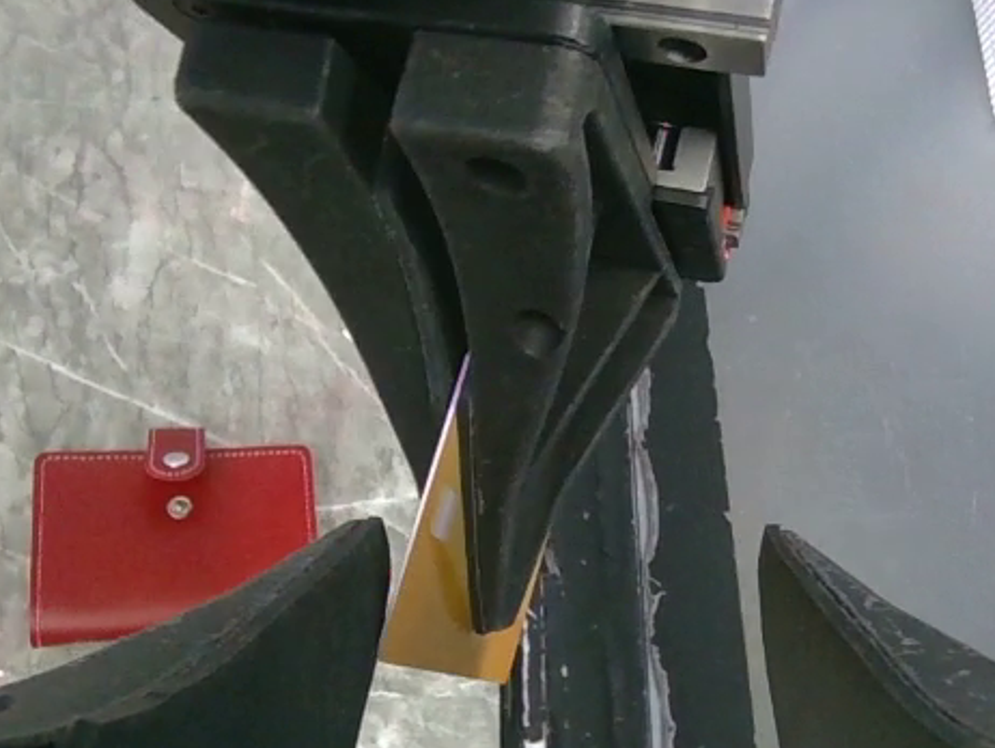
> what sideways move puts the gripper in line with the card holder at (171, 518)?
left by 0.171 metres
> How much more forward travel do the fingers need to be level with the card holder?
0.127 metres
